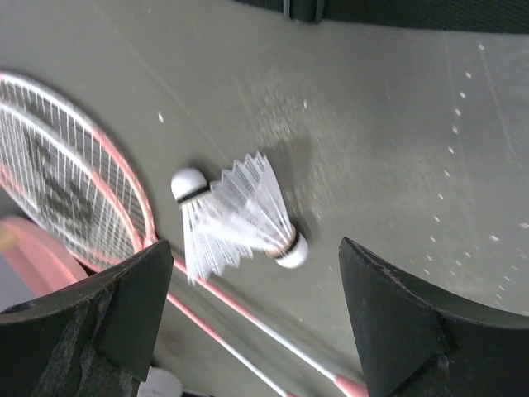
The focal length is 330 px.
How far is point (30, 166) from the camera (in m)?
0.34
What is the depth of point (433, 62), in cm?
14.8
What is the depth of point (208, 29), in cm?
18.6
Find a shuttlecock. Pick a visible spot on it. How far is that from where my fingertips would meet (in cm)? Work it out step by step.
Where the fingertips would meet: pixel (256, 245), depth: about 14.9 cm
Shuttlecock: pixel (252, 219), depth: about 20.7 cm
Forward = object depth - fingertip depth = 20.7 - 14.9 = 5.8 cm
Right of the fingertips: about -0.4 cm
Down from the fingertips: about -0.8 cm
Straight-line distance = sqrt(forward^2 + right^2 + down^2) = sqrt(5.8^2 + (-0.4)^2 + (-0.8)^2) = 5.9 cm
